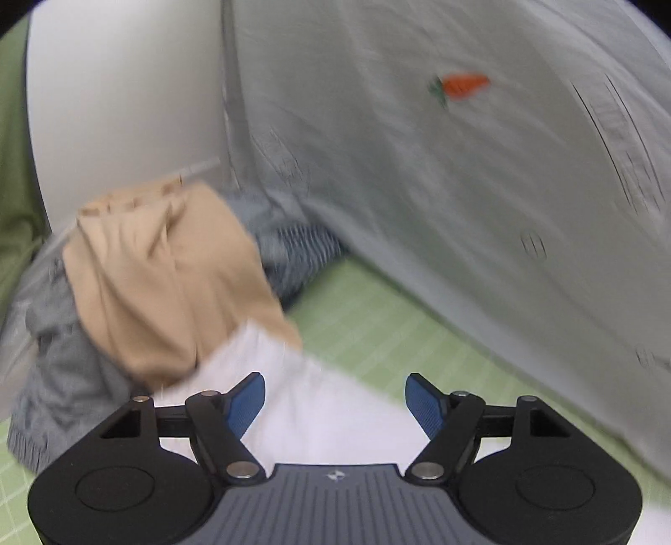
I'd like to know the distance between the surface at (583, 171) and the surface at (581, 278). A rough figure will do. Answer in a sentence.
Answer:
From the surface at (583, 171) to the surface at (581, 278) it is 11 cm.
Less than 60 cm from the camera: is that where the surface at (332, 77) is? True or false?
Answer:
True.
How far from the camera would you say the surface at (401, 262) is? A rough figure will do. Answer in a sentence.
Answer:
The range from the camera to the surface at (401, 262) is 43 cm.
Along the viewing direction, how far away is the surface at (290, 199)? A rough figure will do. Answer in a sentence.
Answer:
Seen from the camera, the surface at (290, 199) lies at a depth of 50 cm.
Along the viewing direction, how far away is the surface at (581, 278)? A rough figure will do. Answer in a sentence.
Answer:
In this image, the depth of the surface at (581, 278) is roughly 25 cm.
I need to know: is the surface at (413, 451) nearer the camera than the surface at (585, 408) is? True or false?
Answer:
True.
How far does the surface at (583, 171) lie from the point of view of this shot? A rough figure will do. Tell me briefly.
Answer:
The scene depth at the surface at (583, 171) is 20 cm.
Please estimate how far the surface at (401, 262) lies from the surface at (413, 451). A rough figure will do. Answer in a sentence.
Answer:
distance from the surface at (401, 262) to the surface at (413, 451) is roughly 27 cm
